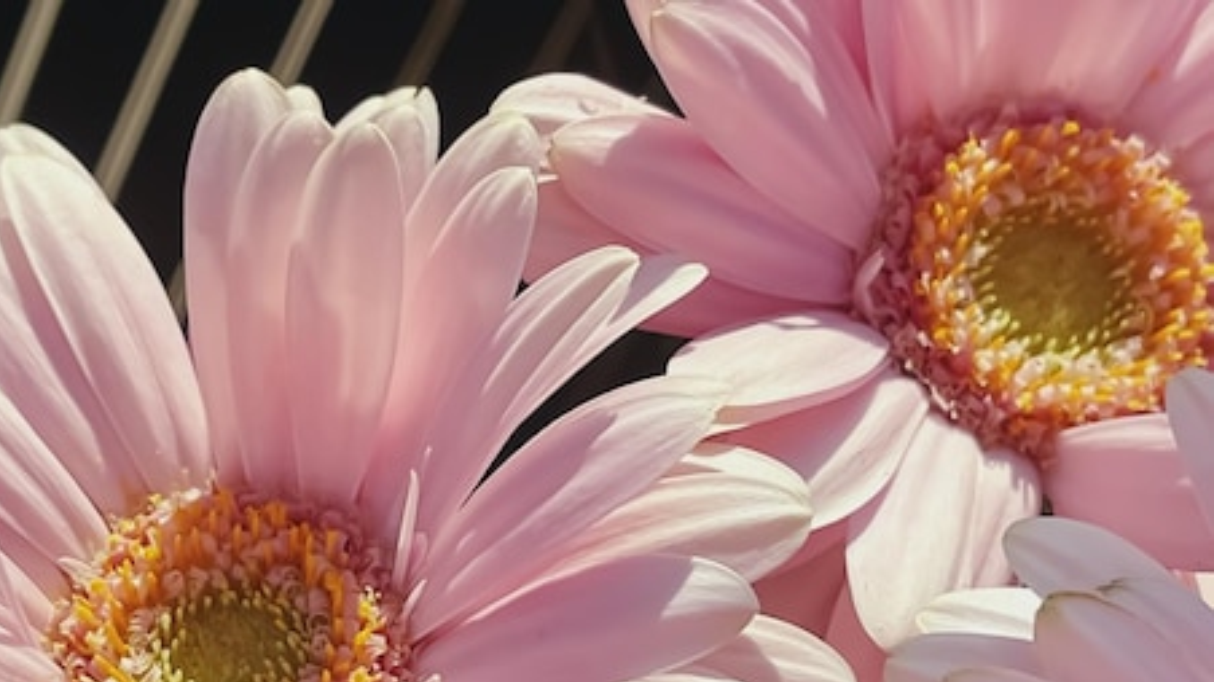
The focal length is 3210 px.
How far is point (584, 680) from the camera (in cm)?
23.4
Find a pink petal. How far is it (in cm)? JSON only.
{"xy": [216, 224], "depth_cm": 24.6}
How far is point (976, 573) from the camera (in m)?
0.242
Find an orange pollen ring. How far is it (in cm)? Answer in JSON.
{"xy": [229, 653], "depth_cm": 27.7}
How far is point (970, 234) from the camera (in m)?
0.263
